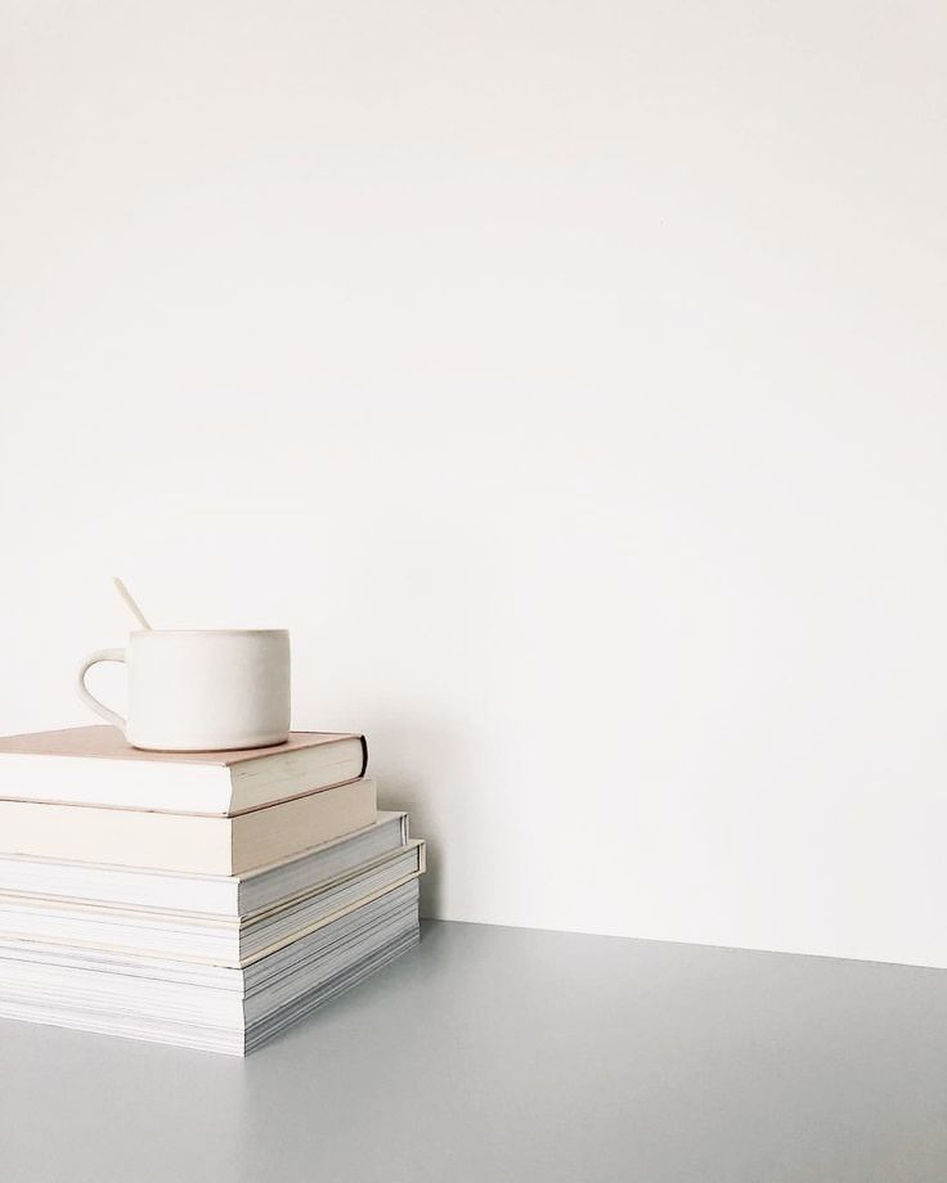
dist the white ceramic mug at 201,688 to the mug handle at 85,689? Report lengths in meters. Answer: Around 0.097m
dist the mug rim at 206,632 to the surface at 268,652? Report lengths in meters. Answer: Around 0.042m
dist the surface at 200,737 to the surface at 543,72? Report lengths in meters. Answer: Around 0.482m
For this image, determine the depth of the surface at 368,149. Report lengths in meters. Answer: Around 1.154m
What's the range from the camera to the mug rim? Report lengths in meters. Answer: Around 0.932m
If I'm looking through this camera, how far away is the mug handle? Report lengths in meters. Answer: Around 0.996m
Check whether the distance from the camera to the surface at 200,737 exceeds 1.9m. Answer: No
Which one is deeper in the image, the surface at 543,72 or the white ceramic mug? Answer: The surface at 543,72
